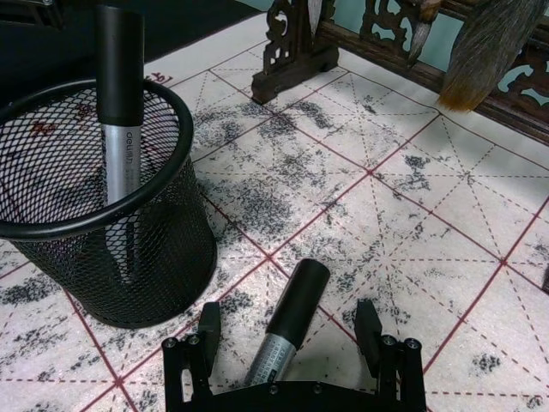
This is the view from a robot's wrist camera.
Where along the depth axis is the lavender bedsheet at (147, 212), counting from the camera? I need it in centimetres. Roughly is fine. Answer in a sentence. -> No lavender bedsheet in view, so I can't say.
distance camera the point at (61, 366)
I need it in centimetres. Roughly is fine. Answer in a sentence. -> It's 16 cm away.
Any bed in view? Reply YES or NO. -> NO
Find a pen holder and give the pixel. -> (129, 258)
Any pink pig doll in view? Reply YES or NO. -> NO
